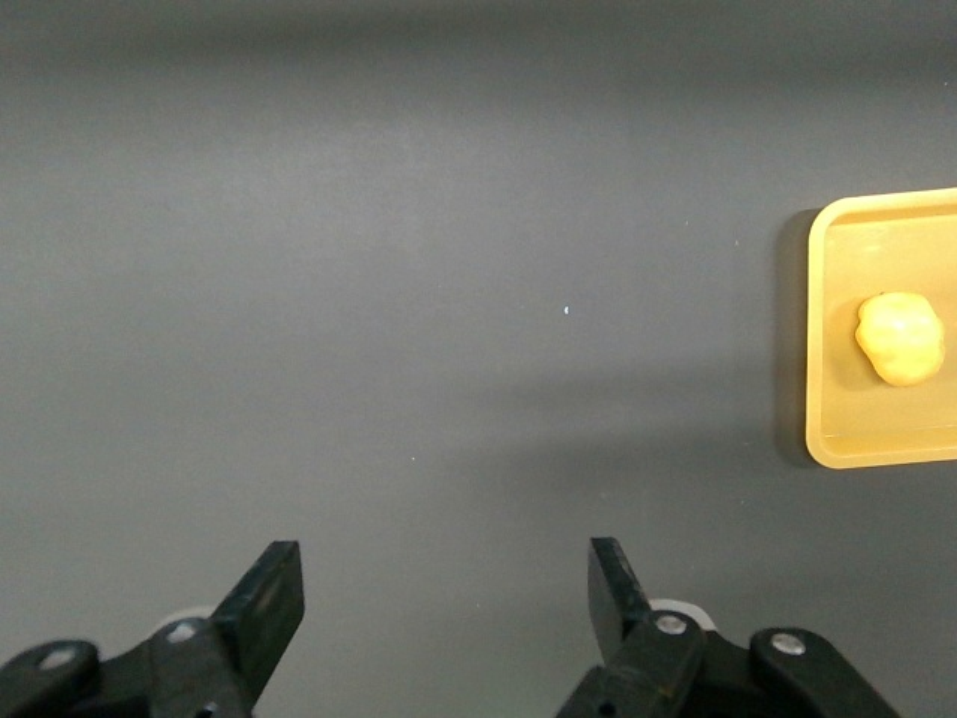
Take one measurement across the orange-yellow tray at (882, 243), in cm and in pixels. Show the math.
Real size: about 26.3 cm
Opposite edges: (881, 196), (881, 464)
Apparent size = 464 - 196 = 268 px
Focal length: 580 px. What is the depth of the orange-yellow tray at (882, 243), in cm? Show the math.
Distance from the camera = focal length * real size / apparent size = 580 * 26.3 / 268 = 56.9 cm
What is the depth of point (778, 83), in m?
0.543
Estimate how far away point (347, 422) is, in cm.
59.7
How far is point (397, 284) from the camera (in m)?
0.574
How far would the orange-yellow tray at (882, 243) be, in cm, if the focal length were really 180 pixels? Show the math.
Distance from the camera = focal length * real size / apparent size = 180 * 26.3 / 268 = 17.7 cm
